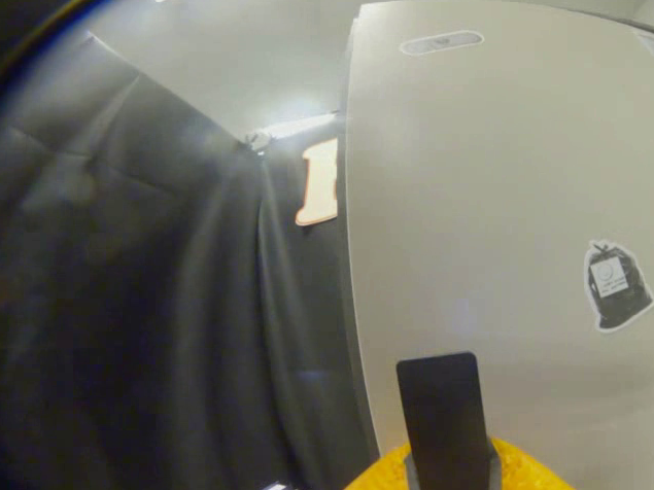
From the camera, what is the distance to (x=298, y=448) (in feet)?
2.42

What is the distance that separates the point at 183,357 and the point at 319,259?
0.44 m

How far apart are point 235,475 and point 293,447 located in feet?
0.64

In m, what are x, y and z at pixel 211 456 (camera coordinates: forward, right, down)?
(0.638, -0.345, 0.530)

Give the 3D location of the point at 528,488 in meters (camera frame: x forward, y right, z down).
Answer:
(0.063, 0.054, 0.086)

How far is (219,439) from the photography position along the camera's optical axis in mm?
679

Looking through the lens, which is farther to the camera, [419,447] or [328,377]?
[328,377]

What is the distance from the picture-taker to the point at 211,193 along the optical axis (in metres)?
0.96

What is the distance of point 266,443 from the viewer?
74.3 centimetres

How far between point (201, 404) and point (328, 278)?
1.558 ft

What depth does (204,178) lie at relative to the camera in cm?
94.8

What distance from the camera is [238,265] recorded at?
3.144 feet

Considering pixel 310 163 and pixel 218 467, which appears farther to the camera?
pixel 310 163

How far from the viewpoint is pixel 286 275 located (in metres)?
0.90

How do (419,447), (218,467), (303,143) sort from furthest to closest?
(303,143)
(218,467)
(419,447)

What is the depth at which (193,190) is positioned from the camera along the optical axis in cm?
90.3

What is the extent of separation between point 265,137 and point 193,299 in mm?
728

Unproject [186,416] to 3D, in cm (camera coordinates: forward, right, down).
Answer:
(65.8, -37.7, 41.1)

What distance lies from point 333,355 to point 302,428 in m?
0.25

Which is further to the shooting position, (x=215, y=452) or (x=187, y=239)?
(x=187, y=239)

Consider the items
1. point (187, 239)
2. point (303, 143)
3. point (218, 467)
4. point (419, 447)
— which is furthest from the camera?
point (303, 143)

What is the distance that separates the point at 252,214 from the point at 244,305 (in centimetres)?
32.5

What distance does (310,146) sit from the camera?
1.04 meters
